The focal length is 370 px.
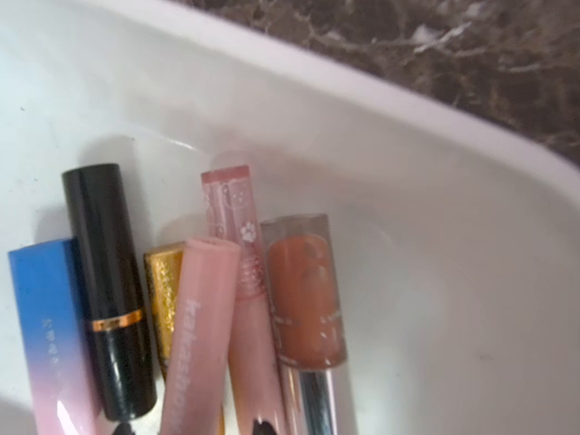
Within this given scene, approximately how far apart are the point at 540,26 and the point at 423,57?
1.64 inches

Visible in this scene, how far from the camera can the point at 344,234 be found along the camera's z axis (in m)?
0.143

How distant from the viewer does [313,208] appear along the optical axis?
0.139m

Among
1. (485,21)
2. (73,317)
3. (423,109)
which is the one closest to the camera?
(423,109)

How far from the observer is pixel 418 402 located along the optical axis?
144mm

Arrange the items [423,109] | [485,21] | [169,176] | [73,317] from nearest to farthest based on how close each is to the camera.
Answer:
[423,109], [73,317], [169,176], [485,21]

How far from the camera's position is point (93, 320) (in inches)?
4.36

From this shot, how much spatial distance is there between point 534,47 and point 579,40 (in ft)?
0.050

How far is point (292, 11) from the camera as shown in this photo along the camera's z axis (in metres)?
0.140

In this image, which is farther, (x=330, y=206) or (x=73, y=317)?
(x=330, y=206)

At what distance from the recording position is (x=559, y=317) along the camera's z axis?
105 mm

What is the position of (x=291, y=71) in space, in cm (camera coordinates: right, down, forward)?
(0.0, -2.6, 7.3)

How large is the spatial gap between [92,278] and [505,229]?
11.2 cm

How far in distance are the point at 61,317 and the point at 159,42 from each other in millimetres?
87

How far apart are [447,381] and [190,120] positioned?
0.368 feet

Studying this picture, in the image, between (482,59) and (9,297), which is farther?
(482,59)

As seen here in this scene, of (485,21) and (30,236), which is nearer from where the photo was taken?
(30,236)

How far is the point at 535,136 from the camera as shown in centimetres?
16.1

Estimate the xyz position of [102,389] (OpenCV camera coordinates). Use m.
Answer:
(-0.061, 0.053, 0.114)

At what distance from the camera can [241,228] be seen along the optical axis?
0.125 meters

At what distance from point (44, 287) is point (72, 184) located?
0.032m

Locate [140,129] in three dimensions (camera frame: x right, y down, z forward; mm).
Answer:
(-54, -30, 125)

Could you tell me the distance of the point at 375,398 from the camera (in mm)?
149
